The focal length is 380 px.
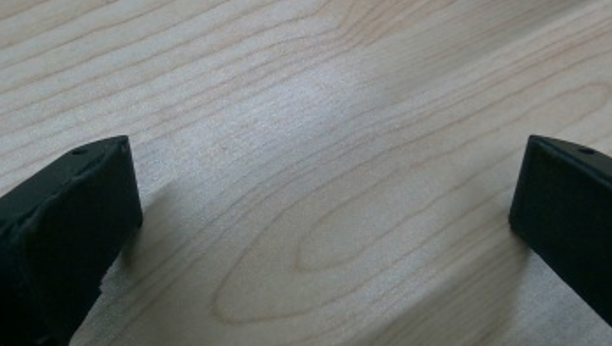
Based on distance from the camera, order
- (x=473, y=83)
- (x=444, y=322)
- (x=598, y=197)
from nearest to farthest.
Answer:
1. (x=598, y=197)
2. (x=444, y=322)
3. (x=473, y=83)

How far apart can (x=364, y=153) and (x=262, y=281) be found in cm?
4.2

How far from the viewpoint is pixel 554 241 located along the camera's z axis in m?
0.076

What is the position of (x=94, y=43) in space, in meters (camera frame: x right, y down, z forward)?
(-0.065, -0.040, 0.113)

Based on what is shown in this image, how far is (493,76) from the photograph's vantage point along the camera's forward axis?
0.114 m

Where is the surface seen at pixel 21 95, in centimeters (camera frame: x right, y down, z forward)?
(-8.1, -2.2, 10.6)

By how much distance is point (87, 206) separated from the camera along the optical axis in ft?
0.222

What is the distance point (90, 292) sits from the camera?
68 millimetres

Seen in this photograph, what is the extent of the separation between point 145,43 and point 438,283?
0.107 meters

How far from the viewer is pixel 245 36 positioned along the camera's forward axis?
0.381 ft

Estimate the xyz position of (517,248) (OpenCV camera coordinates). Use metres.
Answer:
(0.052, 0.019, 0.096)

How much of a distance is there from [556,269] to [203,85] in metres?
0.097

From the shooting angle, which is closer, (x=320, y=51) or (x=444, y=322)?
(x=444, y=322)

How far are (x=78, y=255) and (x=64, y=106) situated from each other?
5.9cm

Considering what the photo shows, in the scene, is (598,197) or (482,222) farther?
(482,222)

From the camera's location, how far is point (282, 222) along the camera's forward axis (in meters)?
0.096

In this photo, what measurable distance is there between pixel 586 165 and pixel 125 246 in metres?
0.098

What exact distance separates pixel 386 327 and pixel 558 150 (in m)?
0.052

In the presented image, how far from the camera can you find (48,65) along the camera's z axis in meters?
0.110

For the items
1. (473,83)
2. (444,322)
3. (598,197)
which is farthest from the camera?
(473,83)

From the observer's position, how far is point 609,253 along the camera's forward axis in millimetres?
64

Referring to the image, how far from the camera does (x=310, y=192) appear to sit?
0.099 m
